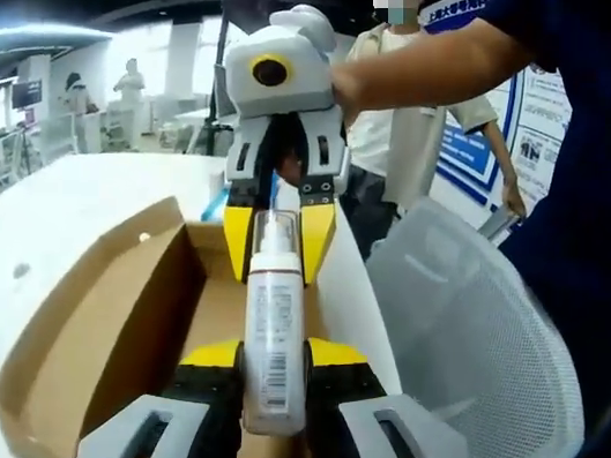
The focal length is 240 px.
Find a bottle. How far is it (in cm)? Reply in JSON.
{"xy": [274, 309], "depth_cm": 10.9}
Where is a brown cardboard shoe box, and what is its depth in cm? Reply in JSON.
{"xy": [154, 293], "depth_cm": 20.6}
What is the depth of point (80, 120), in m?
2.560
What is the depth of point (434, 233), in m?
0.308
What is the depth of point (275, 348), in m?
0.098
